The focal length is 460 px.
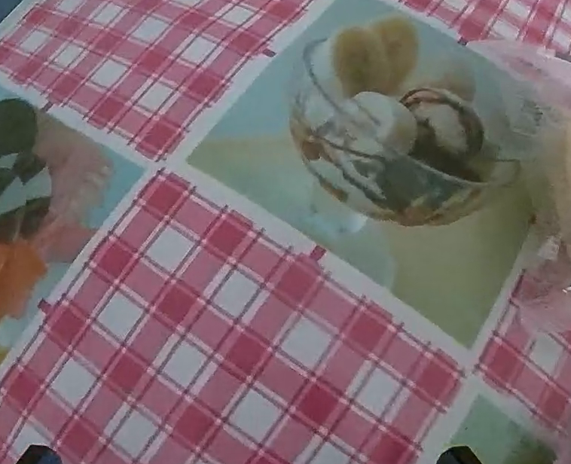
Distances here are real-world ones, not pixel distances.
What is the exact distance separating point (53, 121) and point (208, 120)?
0.063 metres

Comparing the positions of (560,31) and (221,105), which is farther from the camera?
(560,31)

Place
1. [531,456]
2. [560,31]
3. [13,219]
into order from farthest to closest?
[560,31] > [13,219] > [531,456]

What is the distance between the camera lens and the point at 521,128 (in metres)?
0.167

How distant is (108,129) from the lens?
162mm

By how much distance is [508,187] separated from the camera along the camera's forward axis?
0.158m

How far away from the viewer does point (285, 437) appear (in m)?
0.126

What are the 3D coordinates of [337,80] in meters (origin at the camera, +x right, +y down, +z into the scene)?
(0.020, -0.059, 0.171)

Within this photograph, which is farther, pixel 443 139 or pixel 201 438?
pixel 443 139

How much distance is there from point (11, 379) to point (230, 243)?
0.285 feet

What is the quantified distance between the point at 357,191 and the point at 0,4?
212mm

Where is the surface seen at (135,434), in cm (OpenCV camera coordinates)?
(-4.5, 6.0, 12.4)

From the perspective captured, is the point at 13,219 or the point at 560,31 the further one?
the point at 560,31

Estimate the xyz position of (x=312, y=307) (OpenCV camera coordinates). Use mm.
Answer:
(8, 23, 140)

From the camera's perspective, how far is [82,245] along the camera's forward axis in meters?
0.146

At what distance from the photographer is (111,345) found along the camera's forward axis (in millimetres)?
134

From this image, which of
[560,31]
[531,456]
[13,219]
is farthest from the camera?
[560,31]

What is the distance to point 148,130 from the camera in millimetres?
162

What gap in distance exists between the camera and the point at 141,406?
0.128 m

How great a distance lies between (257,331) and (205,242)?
0.110 ft

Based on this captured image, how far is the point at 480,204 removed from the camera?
155mm

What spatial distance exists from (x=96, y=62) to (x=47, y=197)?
0.064 metres

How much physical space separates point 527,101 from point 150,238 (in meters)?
0.154
